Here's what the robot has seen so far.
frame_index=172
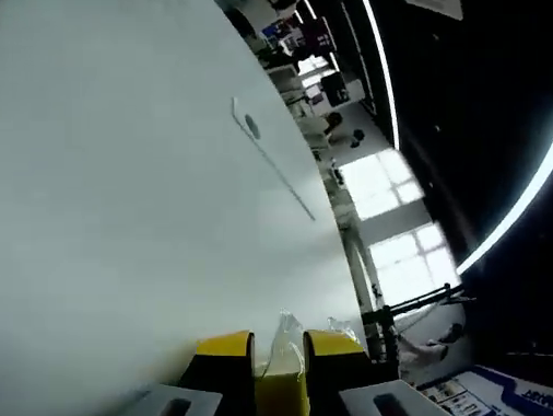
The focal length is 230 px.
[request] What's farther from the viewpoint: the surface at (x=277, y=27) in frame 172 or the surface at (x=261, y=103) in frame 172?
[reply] The surface at (x=277, y=27) in frame 172.
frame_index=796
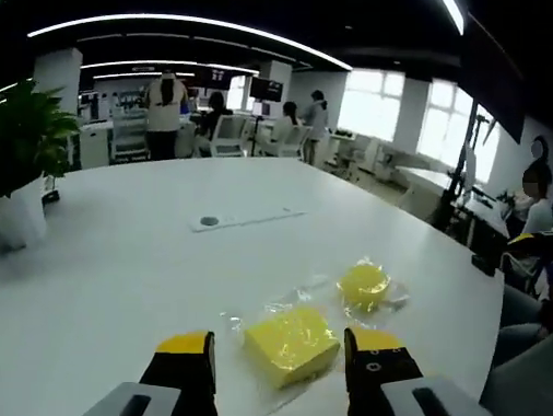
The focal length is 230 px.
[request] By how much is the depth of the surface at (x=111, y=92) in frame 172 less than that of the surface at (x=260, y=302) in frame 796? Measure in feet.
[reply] 0.7 feet.
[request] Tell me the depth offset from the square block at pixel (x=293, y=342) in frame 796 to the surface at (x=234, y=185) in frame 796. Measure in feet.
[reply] 1.7 feet.
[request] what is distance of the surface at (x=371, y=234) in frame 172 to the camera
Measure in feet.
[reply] 15.8 feet.
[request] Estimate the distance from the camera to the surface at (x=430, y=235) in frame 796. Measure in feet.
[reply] 2.1 feet.
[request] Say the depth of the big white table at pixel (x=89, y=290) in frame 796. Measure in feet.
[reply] 0.8 feet.
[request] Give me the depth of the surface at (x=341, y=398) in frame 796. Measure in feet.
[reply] 0.6 feet.
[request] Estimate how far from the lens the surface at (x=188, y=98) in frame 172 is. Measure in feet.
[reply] 0.5 feet.
